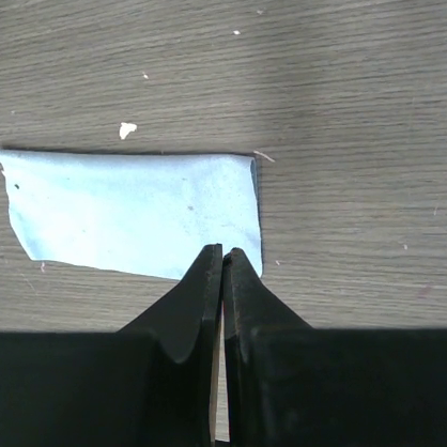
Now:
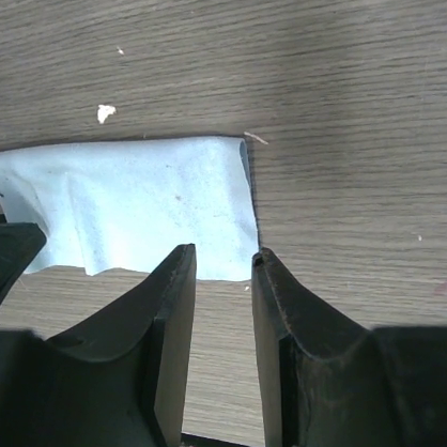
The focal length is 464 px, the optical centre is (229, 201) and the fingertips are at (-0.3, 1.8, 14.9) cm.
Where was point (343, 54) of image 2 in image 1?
[343, 86]
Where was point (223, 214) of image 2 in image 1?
[231, 224]
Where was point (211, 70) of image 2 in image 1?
[226, 95]
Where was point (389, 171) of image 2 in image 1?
[380, 188]
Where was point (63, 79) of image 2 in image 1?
[90, 98]
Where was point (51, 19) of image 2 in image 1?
[83, 45]
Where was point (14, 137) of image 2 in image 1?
[37, 149]
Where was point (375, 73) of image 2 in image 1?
[370, 103]
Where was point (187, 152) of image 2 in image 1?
[202, 167]
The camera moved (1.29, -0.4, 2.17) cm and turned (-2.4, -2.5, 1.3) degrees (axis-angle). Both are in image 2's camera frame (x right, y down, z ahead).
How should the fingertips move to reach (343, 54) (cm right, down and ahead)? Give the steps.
Match in image 1: (343, 86)
Lens distortion: small
With the camera's turn undone = (343, 86) rotated by (2.4, 2.5, -1.3) degrees = (363, 61)
Parallax in x = 363 - 343 = 20 px
Pixels from centre = 363 - 229 = 134 px
Depth = (focal length * move right - pixels from centre * move ahead) / parallax = (464 * 1.29 - 134 * 2.17) / 20 = (598.56 - 290.78) / 20 = 307.78 / 20 = 15.4 cm
Right of the camera = (x - centre x) * depth / focal length = (343 - 229) * 15.4 / 464 = 3.8 cm
Down from the camera = (y - centre y) * depth / focal length = (54 - 201) * 15.4 / 464 = -4.9 cm
Offset = (right, down, depth) - fingertips = (3.8, -4.9, 15.4) - (-0.3, 1.8, 14.9) = (4.1, -6.7, 0.5) cm
Would closing now pinch that exact spot? no
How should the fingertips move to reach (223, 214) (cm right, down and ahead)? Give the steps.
Match in image 1: (231, 224)
Lens distortion: small
With the camera's turn undone = (231, 224) rotated by (2.4, 2.5, -1.3) degrees = (252, 204)
Parallax in x = 252 - 223 = 29 px
Pixels from centre = 252 - 229 = 23 px
Depth = (focal length * move right - pixels from centre * move ahead) / parallax = (464 * 1.29 - 23 * 2.17) / 29 = (598.56 - 49.91) / 29 = 548.65 / 29 = 18.9 cm
Right of the camera = (x - centre x) * depth / focal length = (223 - 229) * 18.9 / 464 = -0.2 cm
Down from the camera = (y - centre y) * depth / focal length = (214 - 201) * 18.9 / 464 = 0.5 cm
Offset = (right, down, depth) - fingertips = (-0.2, 0.5, 18.9) - (-0.3, 1.8, 14.9) = (0.1, -1.3, 4.0) cm
Would closing now pinch that exact spot? no
